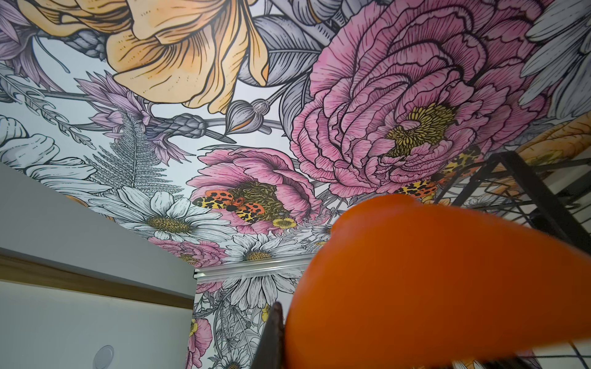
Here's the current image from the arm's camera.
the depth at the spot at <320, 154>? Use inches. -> 13.4 inches
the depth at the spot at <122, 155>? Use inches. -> 12.6 inches
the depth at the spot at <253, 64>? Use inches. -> 8.8 inches
